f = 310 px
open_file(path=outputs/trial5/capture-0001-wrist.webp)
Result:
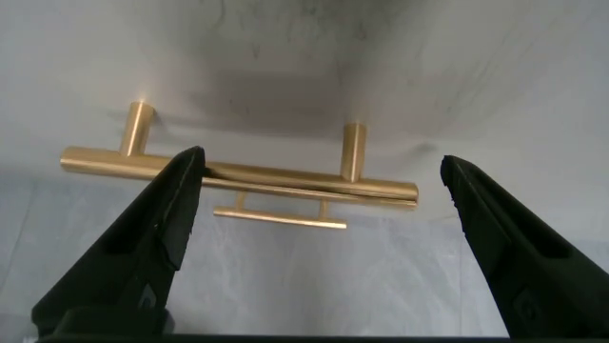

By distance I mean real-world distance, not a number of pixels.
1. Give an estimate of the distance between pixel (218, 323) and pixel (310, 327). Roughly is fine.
0.15 metres
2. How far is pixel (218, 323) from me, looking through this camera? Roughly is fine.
0.50 metres
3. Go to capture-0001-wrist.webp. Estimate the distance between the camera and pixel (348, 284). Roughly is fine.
0.50 metres
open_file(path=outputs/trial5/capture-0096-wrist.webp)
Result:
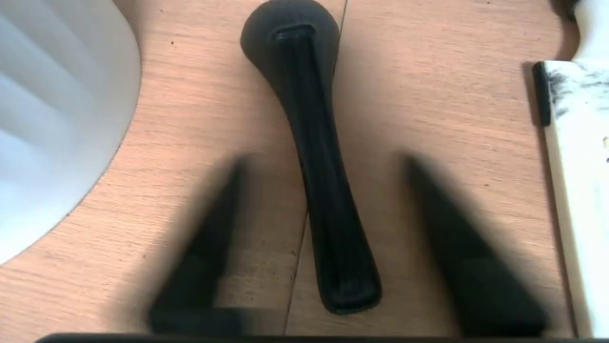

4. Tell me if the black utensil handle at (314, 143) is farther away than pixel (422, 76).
no
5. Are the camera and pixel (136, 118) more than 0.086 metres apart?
yes
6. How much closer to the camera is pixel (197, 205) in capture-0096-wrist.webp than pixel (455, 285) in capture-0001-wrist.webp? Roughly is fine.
0.37 metres
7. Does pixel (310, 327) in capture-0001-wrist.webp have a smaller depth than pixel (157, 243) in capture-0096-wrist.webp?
no
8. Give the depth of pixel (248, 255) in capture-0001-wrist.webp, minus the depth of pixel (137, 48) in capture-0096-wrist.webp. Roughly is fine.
0.37 metres
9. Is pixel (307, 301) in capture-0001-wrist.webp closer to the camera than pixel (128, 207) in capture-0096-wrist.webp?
no
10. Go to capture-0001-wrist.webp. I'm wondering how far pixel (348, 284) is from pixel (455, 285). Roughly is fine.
0.17 metres
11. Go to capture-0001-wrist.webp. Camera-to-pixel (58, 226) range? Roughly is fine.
0.53 metres
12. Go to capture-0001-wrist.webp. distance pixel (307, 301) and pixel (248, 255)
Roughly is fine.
0.12 metres
